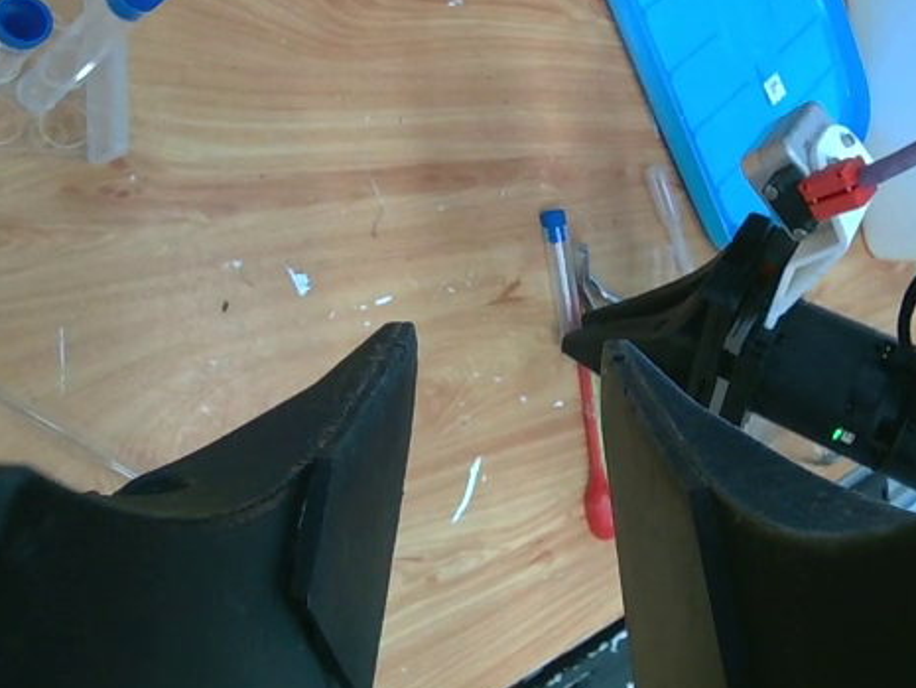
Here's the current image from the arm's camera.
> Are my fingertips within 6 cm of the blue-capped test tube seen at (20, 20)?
no
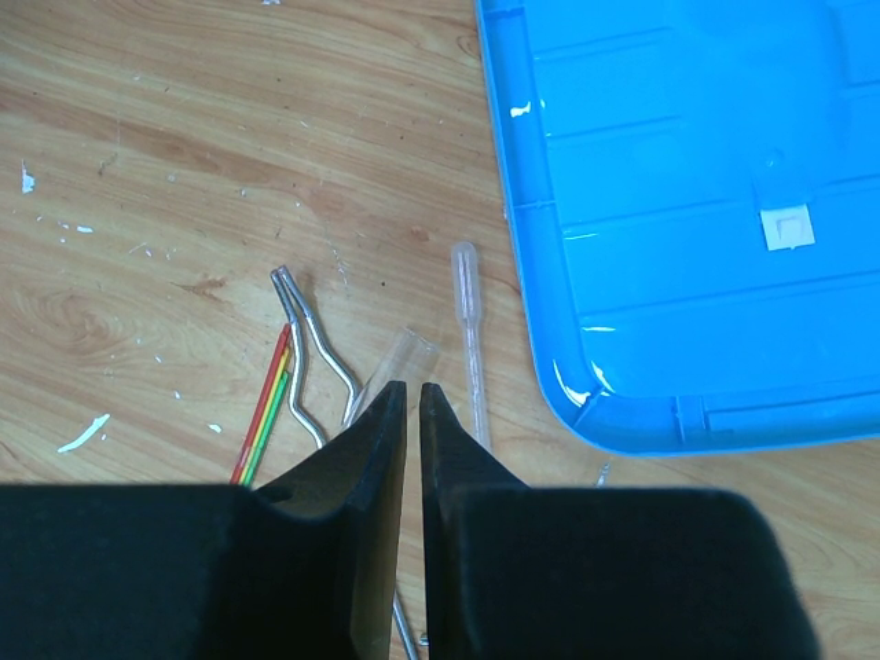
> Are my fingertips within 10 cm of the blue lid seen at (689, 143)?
no
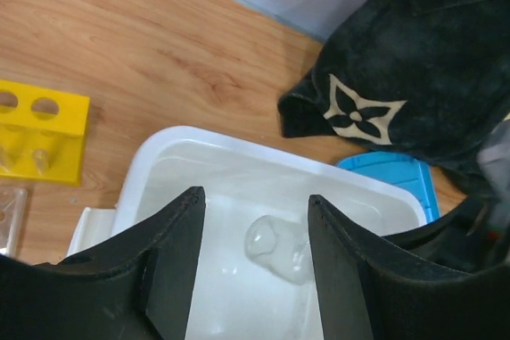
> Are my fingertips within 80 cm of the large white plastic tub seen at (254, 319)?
yes
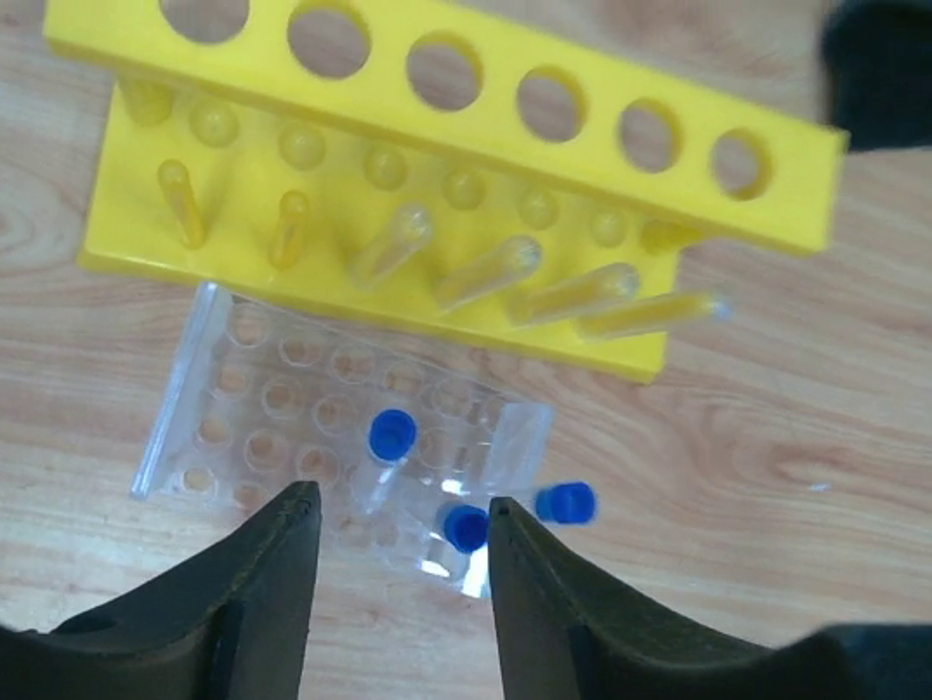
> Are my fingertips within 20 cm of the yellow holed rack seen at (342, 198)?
yes
